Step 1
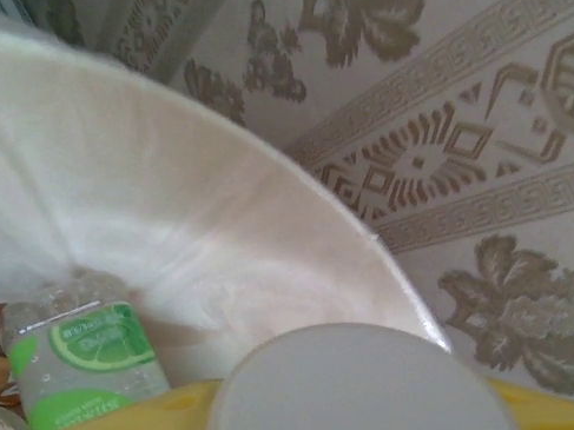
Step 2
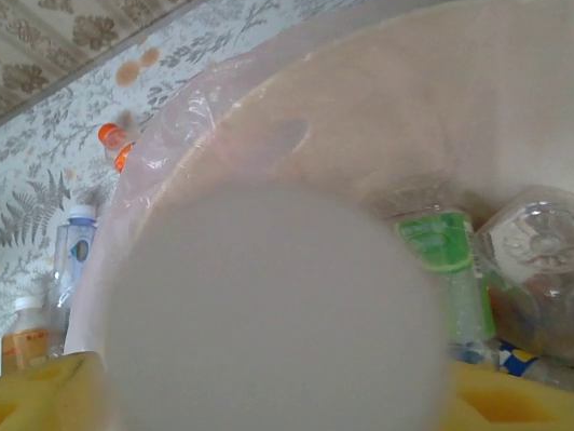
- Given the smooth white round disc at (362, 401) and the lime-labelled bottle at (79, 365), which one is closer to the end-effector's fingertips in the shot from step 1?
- The smooth white round disc.
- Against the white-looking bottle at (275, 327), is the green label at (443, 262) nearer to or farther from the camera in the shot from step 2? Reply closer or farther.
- Farther.
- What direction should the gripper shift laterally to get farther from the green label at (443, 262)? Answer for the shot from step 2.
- Left.
